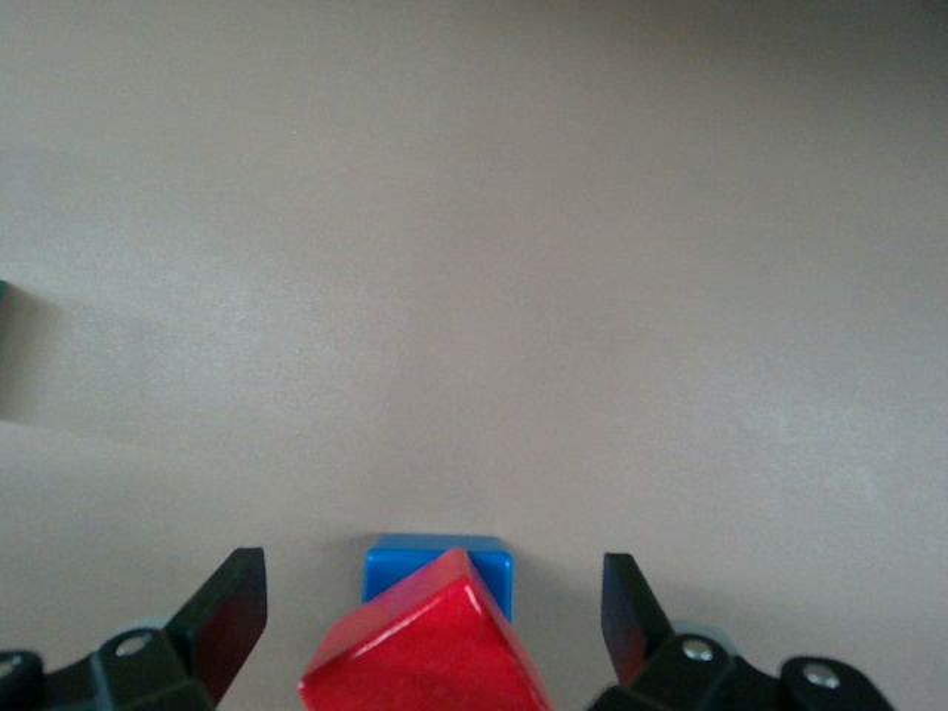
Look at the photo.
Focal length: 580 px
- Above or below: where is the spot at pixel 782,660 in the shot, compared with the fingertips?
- below
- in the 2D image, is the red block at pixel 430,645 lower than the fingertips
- yes
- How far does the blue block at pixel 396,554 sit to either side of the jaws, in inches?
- 0.6 inches left
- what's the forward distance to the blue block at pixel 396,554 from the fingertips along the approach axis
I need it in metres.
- approximately 0.027 metres
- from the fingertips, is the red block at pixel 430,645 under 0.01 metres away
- no
